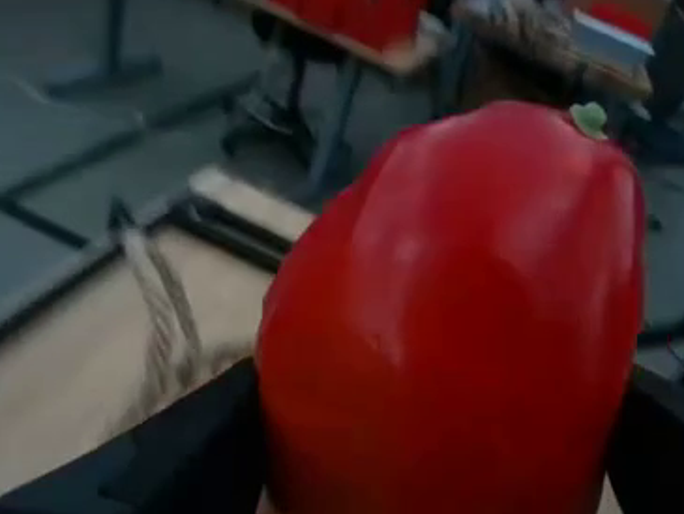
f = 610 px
farther from camera (the spot at pixel (207, 34) vs the spot at pixel (525, 45)) - the spot at pixel (207, 34)
the spot at pixel (145, 402) or the spot at pixel (192, 151) in front - the spot at pixel (145, 402)
distance camera to the spot at pixel (124, 122) - 2.87m
